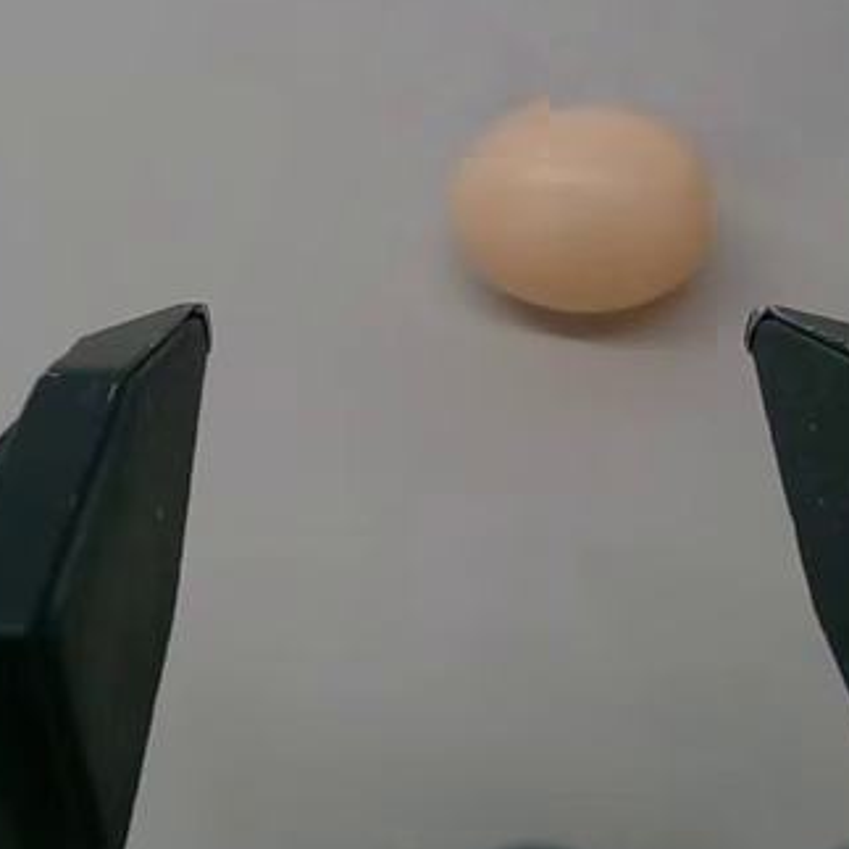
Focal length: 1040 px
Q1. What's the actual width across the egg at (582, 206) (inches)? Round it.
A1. 2

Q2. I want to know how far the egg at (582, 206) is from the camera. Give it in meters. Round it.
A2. 0.18

